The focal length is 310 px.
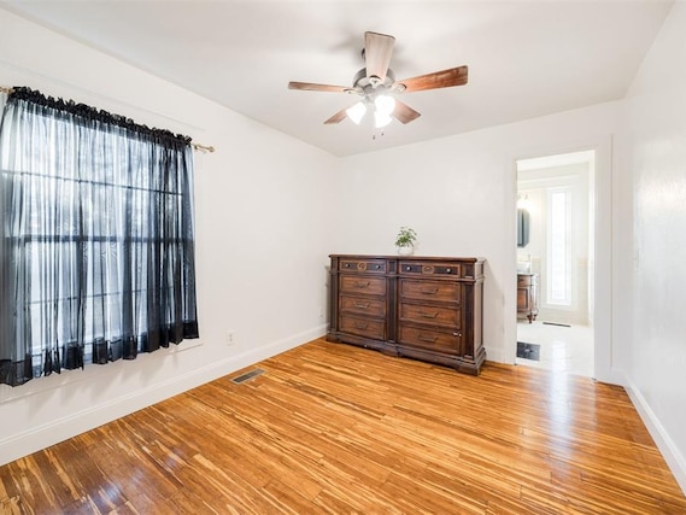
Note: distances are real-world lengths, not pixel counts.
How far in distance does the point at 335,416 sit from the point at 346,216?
2.80 meters

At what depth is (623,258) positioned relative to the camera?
2.77 metres

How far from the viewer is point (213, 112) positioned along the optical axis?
2.72 m

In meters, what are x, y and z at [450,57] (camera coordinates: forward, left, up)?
(2.11, -0.71, 1.35)

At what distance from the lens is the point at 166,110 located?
2.37 m

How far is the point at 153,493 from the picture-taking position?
4.80ft

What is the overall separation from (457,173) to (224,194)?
8.35 ft

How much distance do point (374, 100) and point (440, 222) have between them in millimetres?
1891

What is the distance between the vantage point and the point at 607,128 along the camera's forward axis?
2.87m

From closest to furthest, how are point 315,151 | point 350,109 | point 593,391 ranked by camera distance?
point 350,109 → point 593,391 → point 315,151

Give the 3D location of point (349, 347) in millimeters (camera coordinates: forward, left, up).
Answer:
(3705, -60, -1088)

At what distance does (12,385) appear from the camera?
5.16 feet

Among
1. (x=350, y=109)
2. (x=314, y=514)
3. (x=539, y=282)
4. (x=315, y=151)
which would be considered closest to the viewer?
(x=314, y=514)

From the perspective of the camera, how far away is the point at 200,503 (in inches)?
55.8

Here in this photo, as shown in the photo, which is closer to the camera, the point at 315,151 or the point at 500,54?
the point at 500,54

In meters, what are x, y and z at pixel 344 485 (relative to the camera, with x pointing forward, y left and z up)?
(1.56, 0.00, -1.15)

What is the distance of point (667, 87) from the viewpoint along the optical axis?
6.07 ft

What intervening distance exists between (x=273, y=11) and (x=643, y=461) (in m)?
3.22

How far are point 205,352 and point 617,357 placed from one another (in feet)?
11.8

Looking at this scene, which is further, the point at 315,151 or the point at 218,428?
the point at 315,151

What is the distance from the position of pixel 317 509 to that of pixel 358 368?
1.69 m

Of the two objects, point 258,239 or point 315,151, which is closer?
point 258,239

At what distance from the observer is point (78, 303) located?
1.82 meters
